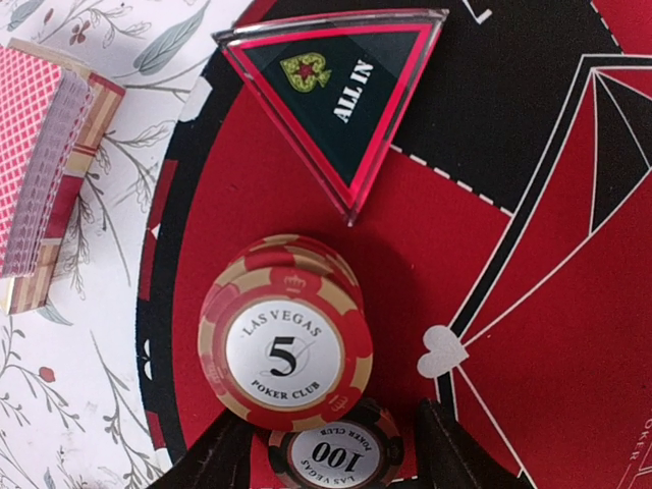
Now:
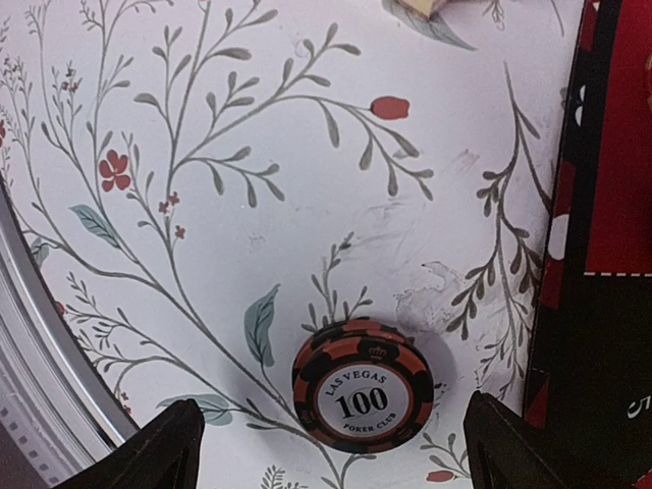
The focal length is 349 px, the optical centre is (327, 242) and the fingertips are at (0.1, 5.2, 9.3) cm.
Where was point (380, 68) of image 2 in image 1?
[35, 347]
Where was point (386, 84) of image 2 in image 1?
[40, 357]
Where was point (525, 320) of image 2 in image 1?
out of view
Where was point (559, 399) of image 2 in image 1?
out of view
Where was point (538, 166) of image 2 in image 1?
[135, 411]
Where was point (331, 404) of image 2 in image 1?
out of view
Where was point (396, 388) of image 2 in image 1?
out of view
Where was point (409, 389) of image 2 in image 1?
out of view
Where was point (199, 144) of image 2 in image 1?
out of view
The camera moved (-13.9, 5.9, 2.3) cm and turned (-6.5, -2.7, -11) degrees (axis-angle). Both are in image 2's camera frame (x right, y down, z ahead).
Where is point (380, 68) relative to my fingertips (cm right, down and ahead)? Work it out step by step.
Same point in image 1: (35, 347)
Lens distortion: too large to triangulate
Estimated depth ≈ 9.2 cm
Right of the camera ≈ 1.5 cm
Down from the camera ≈ -5.1 cm
From the fingertips = (right, down, depth) − fingertips = (1.5, -5.1, 9.2) − (0.1, 5.2, 9.3) = (1.4, -10.3, -0.1) cm
Between the fingers? no
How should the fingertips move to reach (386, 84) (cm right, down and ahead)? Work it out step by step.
Same point in image 1: (40, 357)
Lens distortion: too large to triangulate
Estimated depth ≈ 9.3 cm
Right of the camera ≈ 1.7 cm
Down from the camera ≈ -4.6 cm
From the fingertips = (right, down, depth) − fingertips = (1.7, -4.6, 9.3) − (0.1, 5.2, 9.3) = (1.6, -9.8, 0.0) cm
Between the fingers? no
